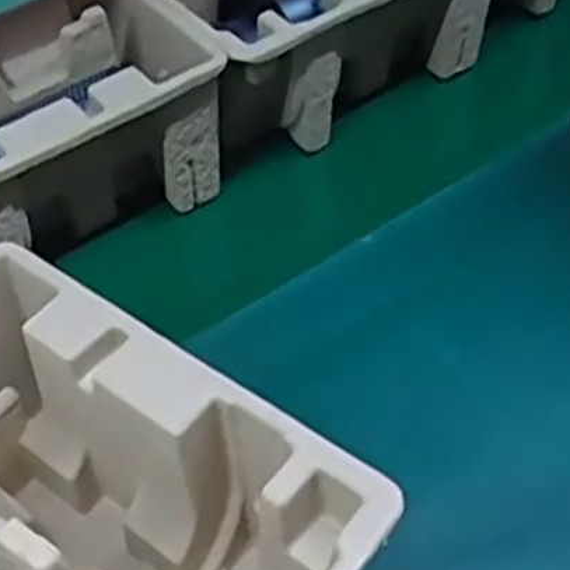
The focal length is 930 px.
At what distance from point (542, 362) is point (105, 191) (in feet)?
0.927

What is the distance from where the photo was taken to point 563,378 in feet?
1.692

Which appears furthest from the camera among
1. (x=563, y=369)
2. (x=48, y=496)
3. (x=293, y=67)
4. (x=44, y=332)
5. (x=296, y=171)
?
(x=296, y=171)

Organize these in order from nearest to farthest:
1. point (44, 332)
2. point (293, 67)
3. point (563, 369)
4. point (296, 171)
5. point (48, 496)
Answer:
point (44, 332)
point (48, 496)
point (563, 369)
point (293, 67)
point (296, 171)

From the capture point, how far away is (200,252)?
619mm

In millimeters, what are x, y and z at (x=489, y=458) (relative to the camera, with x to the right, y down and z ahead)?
(106, 90, 491)

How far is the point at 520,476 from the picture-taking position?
0.487 metres

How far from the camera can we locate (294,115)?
0.607 meters

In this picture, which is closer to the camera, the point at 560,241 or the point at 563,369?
the point at 563,369

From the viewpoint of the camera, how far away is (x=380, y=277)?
0.551 m

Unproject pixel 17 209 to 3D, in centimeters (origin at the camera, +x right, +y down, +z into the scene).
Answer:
(-14.8, -4.2, 50.5)

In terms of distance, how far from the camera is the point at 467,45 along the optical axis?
0.668m

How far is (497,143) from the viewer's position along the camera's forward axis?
2.366 ft

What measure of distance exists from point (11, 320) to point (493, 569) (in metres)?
0.263

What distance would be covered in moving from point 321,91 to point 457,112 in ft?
0.485

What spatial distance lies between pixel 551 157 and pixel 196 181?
0.228 meters

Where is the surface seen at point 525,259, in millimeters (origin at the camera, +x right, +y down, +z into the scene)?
(144, -15, 570)

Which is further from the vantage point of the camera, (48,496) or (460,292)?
(460,292)

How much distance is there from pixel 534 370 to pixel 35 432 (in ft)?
0.889

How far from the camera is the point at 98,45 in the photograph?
22.90 inches

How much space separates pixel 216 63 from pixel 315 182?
0.148 m

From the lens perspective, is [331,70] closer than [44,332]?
No

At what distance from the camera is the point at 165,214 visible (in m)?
0.607
